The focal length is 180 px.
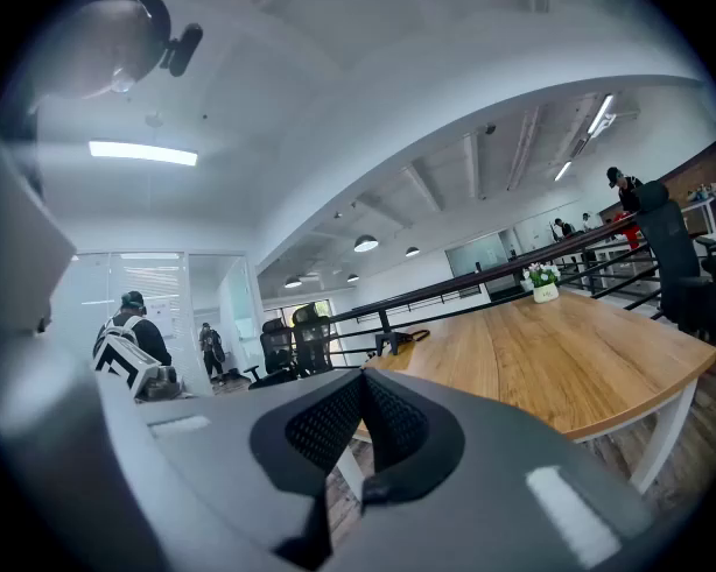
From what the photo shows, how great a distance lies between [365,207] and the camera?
4.104 metres

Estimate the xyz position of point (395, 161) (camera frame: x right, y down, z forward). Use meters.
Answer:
(0.336, -1.135, 1.389)

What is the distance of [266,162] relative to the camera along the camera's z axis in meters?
2.180

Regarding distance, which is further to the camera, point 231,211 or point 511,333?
point 231,211

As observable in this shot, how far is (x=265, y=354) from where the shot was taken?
223.3 cm

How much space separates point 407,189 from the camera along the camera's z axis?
3.985m

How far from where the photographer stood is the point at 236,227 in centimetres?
277.1

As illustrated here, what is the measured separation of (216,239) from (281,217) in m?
1.292

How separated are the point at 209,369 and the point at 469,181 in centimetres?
835.8

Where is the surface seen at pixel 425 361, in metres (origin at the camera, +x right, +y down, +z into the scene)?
(0.252, 0.288, 0.615)

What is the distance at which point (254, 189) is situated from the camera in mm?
2606

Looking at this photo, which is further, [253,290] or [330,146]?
[253,290]

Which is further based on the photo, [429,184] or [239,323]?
[429,184]

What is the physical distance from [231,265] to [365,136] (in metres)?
3.226

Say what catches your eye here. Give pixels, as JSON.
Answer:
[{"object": "person", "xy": [132, 337]}]

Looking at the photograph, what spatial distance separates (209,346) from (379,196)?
5.643 meters

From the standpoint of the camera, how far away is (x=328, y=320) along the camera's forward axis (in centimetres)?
151.0

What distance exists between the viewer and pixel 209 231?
7.873 feet
